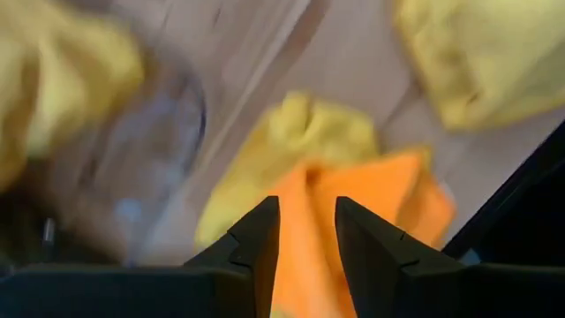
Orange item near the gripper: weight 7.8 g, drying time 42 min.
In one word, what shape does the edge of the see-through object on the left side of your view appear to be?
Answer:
Curved
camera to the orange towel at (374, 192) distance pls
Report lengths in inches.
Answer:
7.7 in
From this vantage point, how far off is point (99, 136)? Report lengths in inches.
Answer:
9.2 in
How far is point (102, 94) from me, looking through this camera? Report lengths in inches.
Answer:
7.5 in
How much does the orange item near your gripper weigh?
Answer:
The orange item weighs 7.8 g.
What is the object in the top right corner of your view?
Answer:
It looks like a piece of yellow cloth.
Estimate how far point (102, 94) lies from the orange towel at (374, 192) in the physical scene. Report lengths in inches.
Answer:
7.7 in
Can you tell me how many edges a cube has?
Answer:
Twelve edges
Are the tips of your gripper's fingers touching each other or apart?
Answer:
Apart
